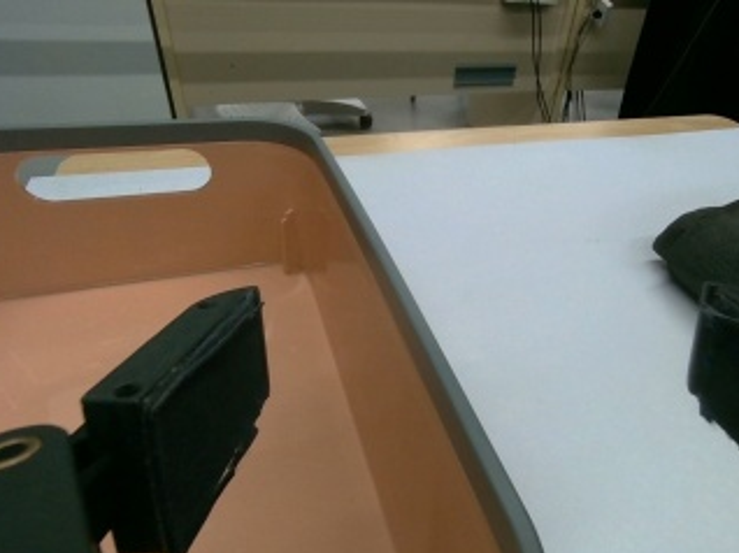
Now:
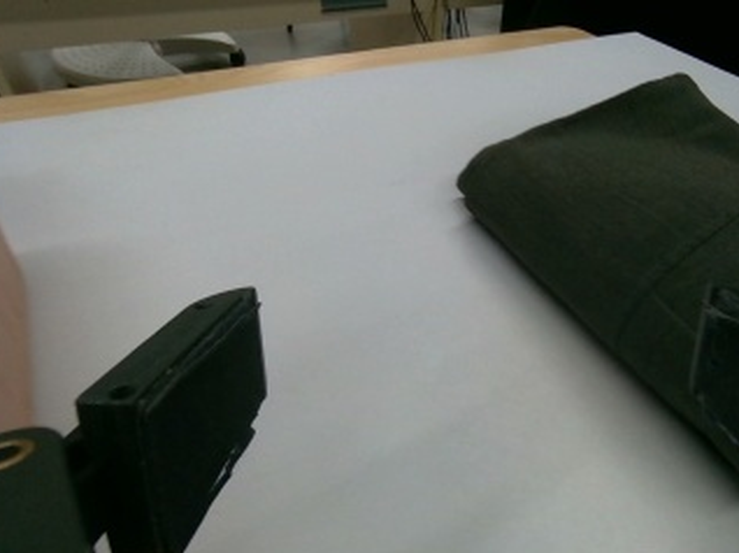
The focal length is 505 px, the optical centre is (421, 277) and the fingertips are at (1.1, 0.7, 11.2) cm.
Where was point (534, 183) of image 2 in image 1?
out of view
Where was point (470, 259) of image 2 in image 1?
[672, 315]
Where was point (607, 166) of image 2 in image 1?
out of view
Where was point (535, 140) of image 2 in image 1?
out of view
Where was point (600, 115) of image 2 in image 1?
out of view
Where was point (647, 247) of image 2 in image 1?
out of view
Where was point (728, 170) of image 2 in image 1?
out of view
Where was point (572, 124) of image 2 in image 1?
out of view
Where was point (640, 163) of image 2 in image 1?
out of view
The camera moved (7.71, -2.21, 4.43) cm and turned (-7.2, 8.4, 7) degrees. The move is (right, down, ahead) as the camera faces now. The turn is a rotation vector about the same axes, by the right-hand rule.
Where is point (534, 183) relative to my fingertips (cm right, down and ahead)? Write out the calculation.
Match in image 1: out of view, so can't triangulate
Depth by eye ≈ 25.7 cm
Right of the camera = (x − centre x) × depth ÷ focal length = (534 − 421) × 25.7 ÷ 505 = 5.8 cm
Down from the camera = (y − centre y) × depth ÷ focal length = (183 − 277) × 25.7 ÷ 505 = -4.8 cm
Offset = (right, down, depth) − fingertips = (5.8, -4.8, 25.7) − (1.1, 0.7, 11.2) = (4.7, -5.5, 14.5) cm
Is that point where the fingertips would close? no
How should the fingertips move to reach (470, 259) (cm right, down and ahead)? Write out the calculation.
Match in image 1: (672, 315)
Lens distortion: small
With the camera's turn undone = (672, 315) rotated by (7.2, -8.4, -7) degrees = (585, 226)
Shift in x = 585 − 470 = 115 px
Pixels from centre = 585 − 421 = 164 px
Depth = (focal length × move right − pixels from centre × move ahead) ÷ shift = (505 × 7.71 − 164 × 4.43) ÷ 115 = (3893.55 − 726.52) ÷ 115 = 3167.03 ÷ 115 = 27.5 cm
Right of the camera = (x − centre x) × depth ÷ focal length = (470 − 421) × 27.5 ÷ 505 = 2.7 cm
Down from the camera = (y − centre y) × depth ÷ focal length = (259 − 277) × 27.5 ÷ 505 = -1.0 cm
Offset = (right, down, depth) − fingertips = (2.7, -1.0, 27.5) − (1.1, 0.7, 11.2) = (1.6, -1.7, 16.3) cm
Is that point where the fingertips would close? no
